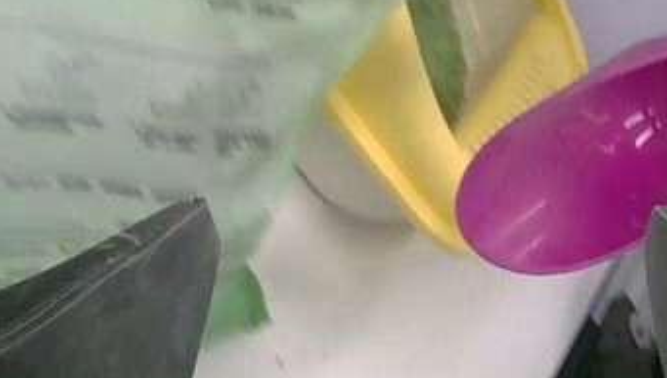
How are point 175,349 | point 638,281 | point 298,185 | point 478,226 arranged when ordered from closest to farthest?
1. point 175,349
2. point 478,226
3. point 298,185
4. point 638,281

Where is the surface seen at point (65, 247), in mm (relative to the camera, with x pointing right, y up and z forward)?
(-98, -21, 335)

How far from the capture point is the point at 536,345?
64.4 cm

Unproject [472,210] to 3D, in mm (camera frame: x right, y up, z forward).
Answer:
(38, -6, 231)

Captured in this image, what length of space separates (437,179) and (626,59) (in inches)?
9.49

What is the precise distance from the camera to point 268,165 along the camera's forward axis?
1.281ft

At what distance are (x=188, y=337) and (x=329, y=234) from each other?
401 millimetres

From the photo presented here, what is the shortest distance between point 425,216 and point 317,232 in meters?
0.08

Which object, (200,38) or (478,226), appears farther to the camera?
(200,38)

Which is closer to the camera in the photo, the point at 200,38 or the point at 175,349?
the point at 175,349

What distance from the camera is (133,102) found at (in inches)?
12.78

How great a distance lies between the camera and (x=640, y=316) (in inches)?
29.42

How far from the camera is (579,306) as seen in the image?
70.2cm

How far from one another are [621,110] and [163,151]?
17.6 cm

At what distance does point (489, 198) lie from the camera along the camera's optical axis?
0.759ft

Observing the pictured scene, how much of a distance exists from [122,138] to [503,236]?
0.16 metres

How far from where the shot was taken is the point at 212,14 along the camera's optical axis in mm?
336

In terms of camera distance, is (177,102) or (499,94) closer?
(177,102)

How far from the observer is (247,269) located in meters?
0.46

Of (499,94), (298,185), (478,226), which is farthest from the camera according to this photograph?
(499,94)

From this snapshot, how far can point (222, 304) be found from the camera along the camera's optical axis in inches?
17.32

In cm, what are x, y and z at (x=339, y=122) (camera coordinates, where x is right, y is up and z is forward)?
(0.4, 3.6, 46.2)

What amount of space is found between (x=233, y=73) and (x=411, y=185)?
0.15 m
